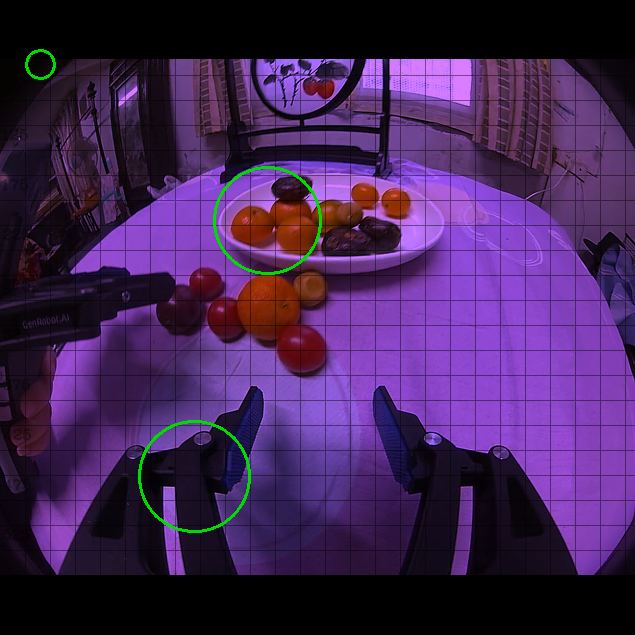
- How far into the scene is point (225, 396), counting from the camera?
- 15 centimetres
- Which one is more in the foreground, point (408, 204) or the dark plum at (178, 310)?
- the dark plum at (178, 310)
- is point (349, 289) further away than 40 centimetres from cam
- no
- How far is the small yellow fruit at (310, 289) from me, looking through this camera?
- 18 centimetres
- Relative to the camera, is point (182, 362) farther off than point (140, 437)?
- yes
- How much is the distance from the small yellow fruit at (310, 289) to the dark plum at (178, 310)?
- 10 centimetres
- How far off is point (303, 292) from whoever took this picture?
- 18 centimetres
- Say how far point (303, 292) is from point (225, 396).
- 9 centimetres
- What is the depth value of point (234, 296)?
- 20 centimetres
